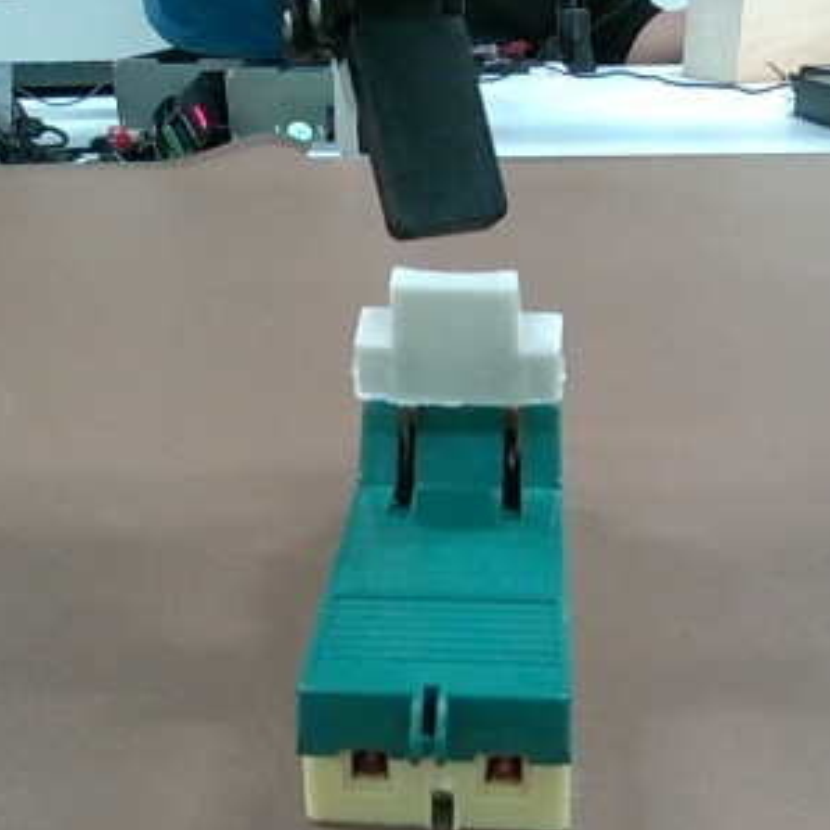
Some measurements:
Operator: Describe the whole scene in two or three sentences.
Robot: A green and cream electrical knife switch with a white handle sits in the foreground on a brown surface. A dark gripper finger hangs down above it from the top of the view. Behind it are a white tabletop, cables, some electronics and part of a person's arm.
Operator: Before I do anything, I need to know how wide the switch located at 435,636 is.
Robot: 0.043 m
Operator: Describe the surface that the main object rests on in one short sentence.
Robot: It rests on a plain brown surface.
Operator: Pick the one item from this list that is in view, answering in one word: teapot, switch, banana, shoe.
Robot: Switch
